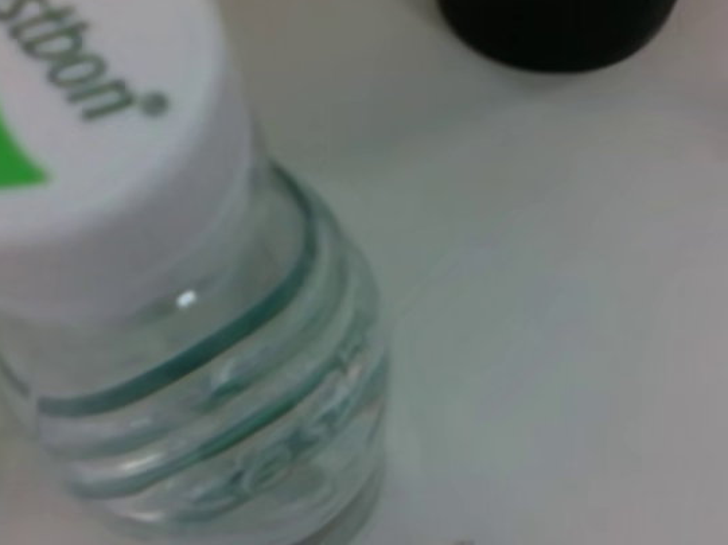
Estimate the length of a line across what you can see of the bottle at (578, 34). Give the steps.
Real size ≈ 6.1 cm
Opposite edges: (458, 34), (656, 34)
Apparent size = 656 − 458 = 198 px
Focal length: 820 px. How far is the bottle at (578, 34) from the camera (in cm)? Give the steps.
Distance from the camera = focal length × real size / apparent size = 820 × 6.1 / 198 = 25.3 cm
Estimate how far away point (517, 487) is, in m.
0.222
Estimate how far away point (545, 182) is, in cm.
25.2
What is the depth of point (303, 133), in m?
0.268
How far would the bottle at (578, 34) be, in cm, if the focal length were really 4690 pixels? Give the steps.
Distance from the camera = focal length × real size / apparent size = 4690 × 6.1 / 198 = 144.5 cm
